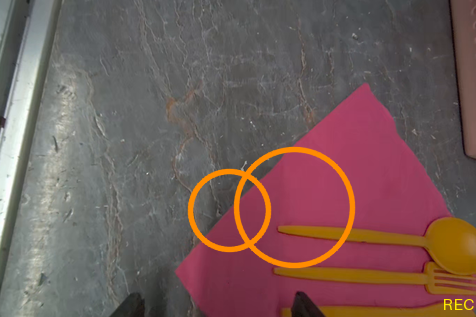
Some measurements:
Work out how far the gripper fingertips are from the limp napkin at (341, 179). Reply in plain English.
The Euclidean distance from the gripper fingertips to the limp napkin at (341, 179) is 13.0 centimeters.

